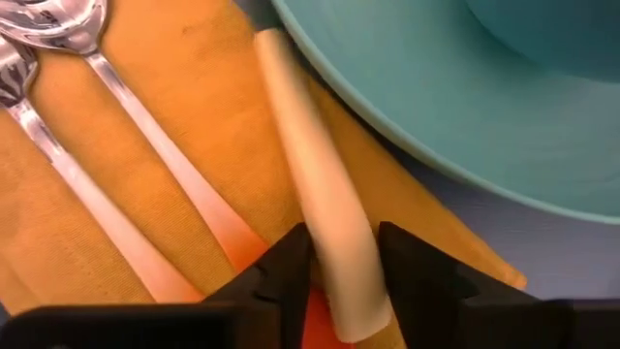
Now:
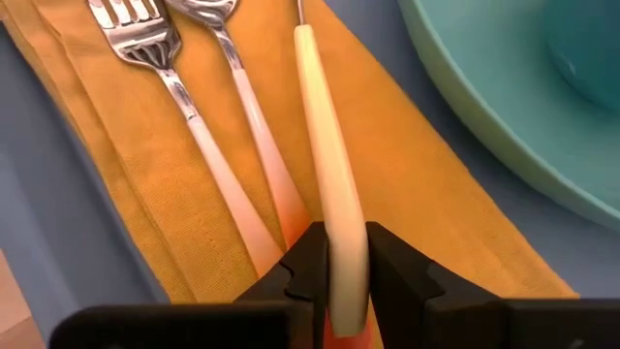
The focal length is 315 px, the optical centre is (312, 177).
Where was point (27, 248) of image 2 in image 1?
out of view
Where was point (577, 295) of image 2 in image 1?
[521, 275]
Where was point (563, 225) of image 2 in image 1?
[504, 199]
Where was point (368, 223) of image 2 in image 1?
on the gripper
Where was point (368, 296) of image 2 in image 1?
on the gripper
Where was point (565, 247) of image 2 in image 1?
[508, 223]
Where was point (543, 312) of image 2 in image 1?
on the gripper
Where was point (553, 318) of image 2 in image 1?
on the gripper
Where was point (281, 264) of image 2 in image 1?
on the gripper
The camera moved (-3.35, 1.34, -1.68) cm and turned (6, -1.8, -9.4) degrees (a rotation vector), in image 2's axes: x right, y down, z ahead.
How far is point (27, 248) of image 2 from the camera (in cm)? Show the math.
In image 1: out of view, so can't triangulate
Depth by eye ≈ 10.4 cm
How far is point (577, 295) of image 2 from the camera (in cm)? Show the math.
In image 1: (521, 275)
Lens distortion: small
With the camera's turn undone = (521, 275) rotated by (-6, 1.8, 9.4) degrees = (523, 352)
Shift in y = 352 − 295 = 57 px
Pixels from centre = 352 − 177 = 175 px
Depth = (focal length × move down − pixels from centre × move ahead) / shift = (315 × 1.34 − 175 × (-1.68)) / 57 = (422.1 − (-294)) / 57 = 716.1 / 57 = 12.6 cm
